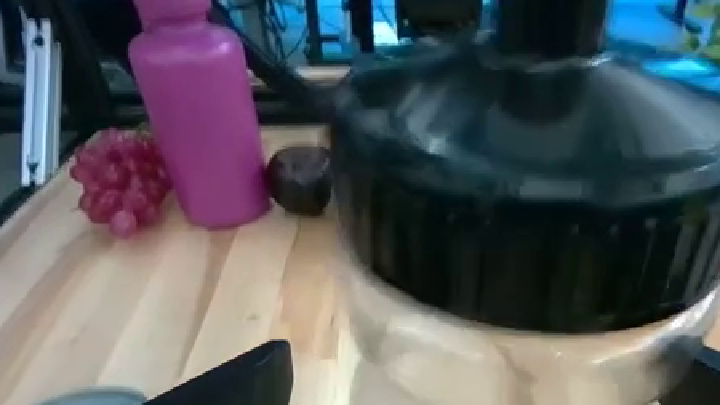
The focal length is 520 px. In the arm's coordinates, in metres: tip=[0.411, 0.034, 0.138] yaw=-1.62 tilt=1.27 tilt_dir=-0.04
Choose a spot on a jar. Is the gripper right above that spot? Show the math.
Jar: at (535, 234)
Where the gripper would land: (486, 364)
Error right in the image ≈ 0.002 m
Error up in the image ≈ -0.029 m (measured parallel to the ground, though from here the point appears above the landing spot)
Image right, in the arm's axes = (cos(yaw), sin(yaw)) = (cos(-1.62), sin(-1.62)) = (-0.049, -0.999)
Image up, in the arm's axes = (-sin(yaw), cos(yaw)) = (0.999, -0.049)
Move = error right × image right + error up × image up = 0.002 × (-0.049, -0.999) + (-0.029) × (0.999, -0.049) = (-0.029, -0.001) m
Target = tip + move = (0.411, 0.034) + (-0.029, -0.001) = (0.382, 0.033) m
Distance to move = √((-0.029)² + (-0.001)²) = 0.029 m
Lined up (within 0.02 m)? 0.029 ≥ 0.02, so no
